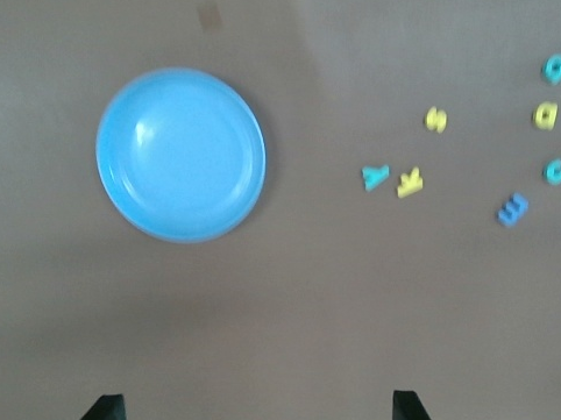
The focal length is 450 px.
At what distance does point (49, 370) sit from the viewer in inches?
24.20

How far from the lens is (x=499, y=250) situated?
1.922 ft

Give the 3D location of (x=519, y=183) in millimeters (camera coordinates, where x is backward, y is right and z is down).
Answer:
(-568, 305, -34)

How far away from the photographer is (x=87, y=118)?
0.549 m

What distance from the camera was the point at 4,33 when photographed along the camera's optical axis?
530mm

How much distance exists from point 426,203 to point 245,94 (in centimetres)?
26.4

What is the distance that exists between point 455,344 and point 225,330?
319mm

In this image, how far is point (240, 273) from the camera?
1.932 ft

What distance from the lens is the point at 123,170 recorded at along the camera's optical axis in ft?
1.803

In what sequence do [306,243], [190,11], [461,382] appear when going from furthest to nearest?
[461,382]
[306,243]
[190,11]

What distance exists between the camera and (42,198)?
1.863 ft

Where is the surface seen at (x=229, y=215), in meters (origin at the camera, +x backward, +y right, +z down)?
(-0.560, -0.062, 0.008)

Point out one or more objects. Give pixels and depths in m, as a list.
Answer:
- blue plate (179, 155): 0.552 m

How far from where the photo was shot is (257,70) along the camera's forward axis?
54.0 cm

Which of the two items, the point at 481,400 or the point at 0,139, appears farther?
the point at 481,400

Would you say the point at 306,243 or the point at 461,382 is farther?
the point at 461,382

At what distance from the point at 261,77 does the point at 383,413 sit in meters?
0.490
